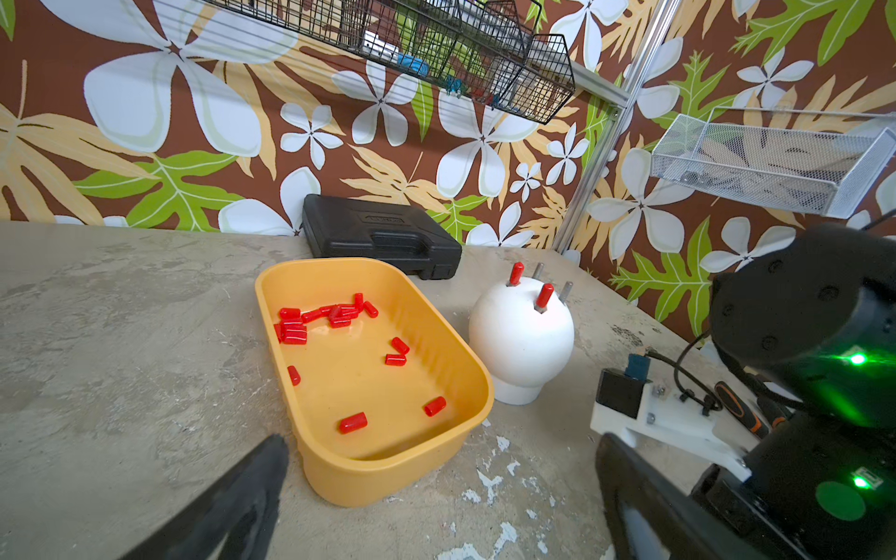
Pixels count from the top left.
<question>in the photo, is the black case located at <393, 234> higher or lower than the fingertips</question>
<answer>higher</answer>
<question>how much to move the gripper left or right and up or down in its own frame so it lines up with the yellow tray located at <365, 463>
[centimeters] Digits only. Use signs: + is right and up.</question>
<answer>-5, -9</answer>
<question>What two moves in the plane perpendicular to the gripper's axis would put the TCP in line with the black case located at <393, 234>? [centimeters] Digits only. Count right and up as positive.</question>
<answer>-8, -8</answer>
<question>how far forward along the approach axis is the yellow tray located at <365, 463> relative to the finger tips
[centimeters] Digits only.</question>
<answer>6</answer>
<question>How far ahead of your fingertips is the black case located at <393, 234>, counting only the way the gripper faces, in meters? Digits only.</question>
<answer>0.41</answer>
